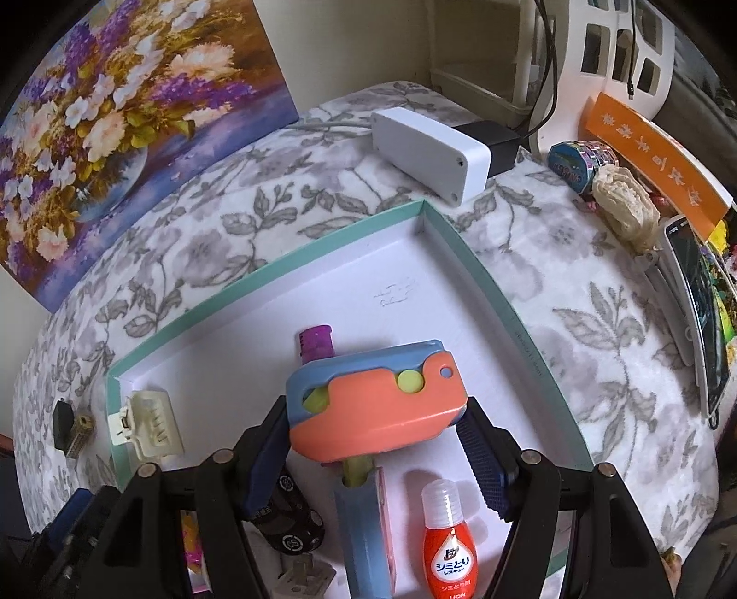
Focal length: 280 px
How far away does the orange-and-blue toy sit from the point where this was shot (centimetres)? Roughly is fine. Write numbers in words.

ten centimetres

How far away does the tray sit from the point where this was shot (centimetres)? Roughly is fine. Write numbers in words.

fifteen centimetres

How far away does the white box sit from the point where this was shot (centimetres)? Roughly is fine. Write numbers in words.

eighteen centimetres

How far away does the red bottle sit from the point where this was shot (centimetres)? Roughly is fine. Write numbers in words.

ten centimetres

Looking at the orange-and-blue toy, how wide is it (centimetres)? Roughly is fine. Write numbers in words.

four centimetres

